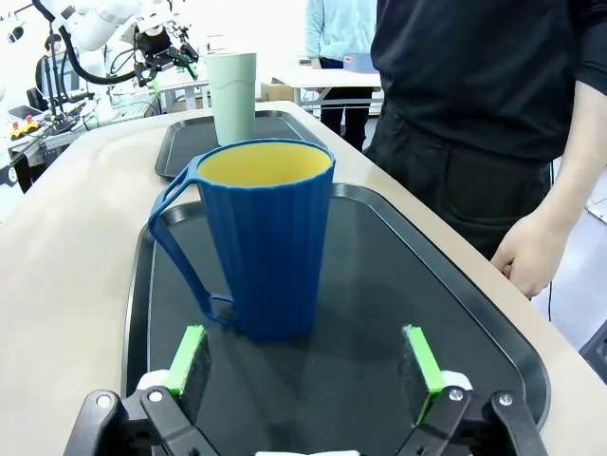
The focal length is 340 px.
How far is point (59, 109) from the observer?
1772 mm

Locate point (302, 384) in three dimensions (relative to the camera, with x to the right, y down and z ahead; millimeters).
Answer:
(-2, 93, 201)

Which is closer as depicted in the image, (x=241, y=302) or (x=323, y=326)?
(x=241, y=302)

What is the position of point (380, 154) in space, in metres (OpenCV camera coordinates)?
(0.121, -0.130, 0.527)

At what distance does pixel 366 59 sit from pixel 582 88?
1498mm

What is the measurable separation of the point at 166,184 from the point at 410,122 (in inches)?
14.01

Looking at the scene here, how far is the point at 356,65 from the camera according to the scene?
5.197ft

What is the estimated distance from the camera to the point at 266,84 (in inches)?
172.06

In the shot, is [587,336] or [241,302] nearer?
[241,302]

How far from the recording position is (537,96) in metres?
0.299

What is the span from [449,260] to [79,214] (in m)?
0.449

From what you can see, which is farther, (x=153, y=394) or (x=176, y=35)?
(x=176, y=35)

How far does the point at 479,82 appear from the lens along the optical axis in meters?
0.329

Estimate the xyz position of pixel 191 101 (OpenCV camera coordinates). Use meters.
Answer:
(-0.602, -0.712, 1.653)

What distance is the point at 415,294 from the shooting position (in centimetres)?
26.7

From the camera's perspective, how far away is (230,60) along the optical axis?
0.479m

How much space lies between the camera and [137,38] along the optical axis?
24.02 inches

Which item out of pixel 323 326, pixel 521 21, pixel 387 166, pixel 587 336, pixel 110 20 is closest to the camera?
pixel 323 326

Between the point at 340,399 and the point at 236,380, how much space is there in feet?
0.217

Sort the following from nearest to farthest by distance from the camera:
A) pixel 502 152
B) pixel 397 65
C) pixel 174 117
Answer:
pixel 502 152 → pixel 397 65 → pixel 174 117

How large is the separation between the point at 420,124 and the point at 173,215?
0.335m

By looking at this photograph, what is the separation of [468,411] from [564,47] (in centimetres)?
39.6

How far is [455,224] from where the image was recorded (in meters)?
0.415
